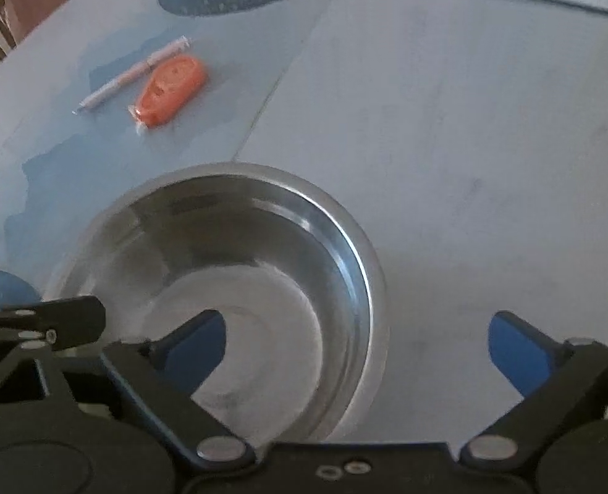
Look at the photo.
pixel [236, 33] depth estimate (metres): 0.44
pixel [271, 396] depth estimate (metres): 0.24
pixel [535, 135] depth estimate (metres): 0.30
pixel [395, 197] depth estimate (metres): 0.30
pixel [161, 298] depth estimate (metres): 0.28
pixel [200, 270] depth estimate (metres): 0.29
